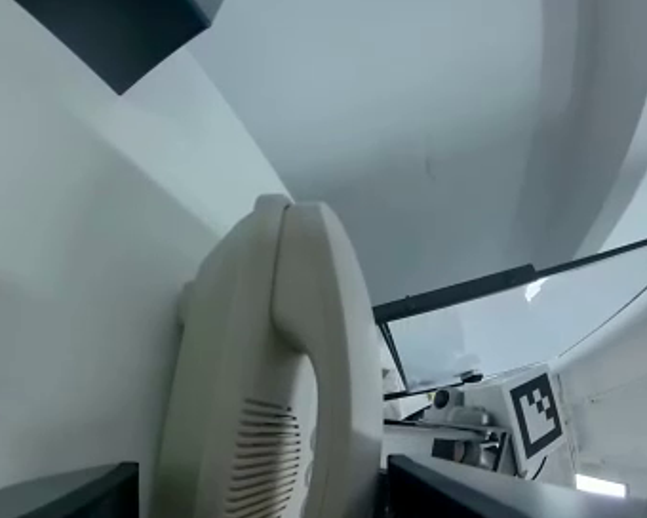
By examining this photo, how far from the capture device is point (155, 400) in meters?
0.11

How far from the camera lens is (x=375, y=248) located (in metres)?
0.89

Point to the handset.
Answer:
[341,458]

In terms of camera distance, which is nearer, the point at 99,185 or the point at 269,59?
the point at 99,185

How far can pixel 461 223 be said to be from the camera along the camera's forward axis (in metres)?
0.84

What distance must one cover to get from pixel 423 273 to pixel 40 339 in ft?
3.50

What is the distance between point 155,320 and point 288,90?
49.1cm

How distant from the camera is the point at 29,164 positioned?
8.5 centimetres

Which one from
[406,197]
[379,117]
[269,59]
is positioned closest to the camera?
[269,59]

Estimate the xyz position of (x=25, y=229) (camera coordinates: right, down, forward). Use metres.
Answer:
(-0.111, -0.019, 0.077)

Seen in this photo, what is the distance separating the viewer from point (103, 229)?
0.380ft

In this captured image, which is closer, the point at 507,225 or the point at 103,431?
the point at 103,431

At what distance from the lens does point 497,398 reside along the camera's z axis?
0.594ft

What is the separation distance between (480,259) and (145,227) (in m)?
1.07

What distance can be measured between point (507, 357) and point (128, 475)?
1284 millimetres

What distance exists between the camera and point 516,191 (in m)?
0.75

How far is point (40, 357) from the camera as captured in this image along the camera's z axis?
2.63 inches

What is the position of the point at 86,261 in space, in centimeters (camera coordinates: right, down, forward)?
(-10.1, -0.4, 10.0)
